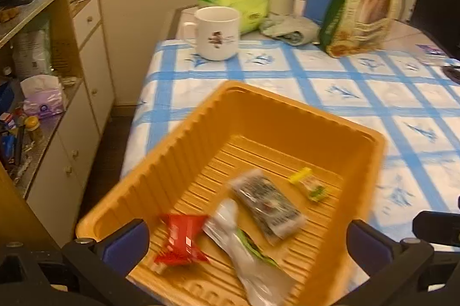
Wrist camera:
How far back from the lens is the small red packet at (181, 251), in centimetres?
About 26.8 centimetres.

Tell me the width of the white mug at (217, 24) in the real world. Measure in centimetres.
About 10.1 centimetres, judging by the image.

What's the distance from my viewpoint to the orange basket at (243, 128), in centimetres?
I'd estimate 41.6 centimetres.

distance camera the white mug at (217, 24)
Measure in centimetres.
Roughly 51.0 centimetres from the viewpoint.

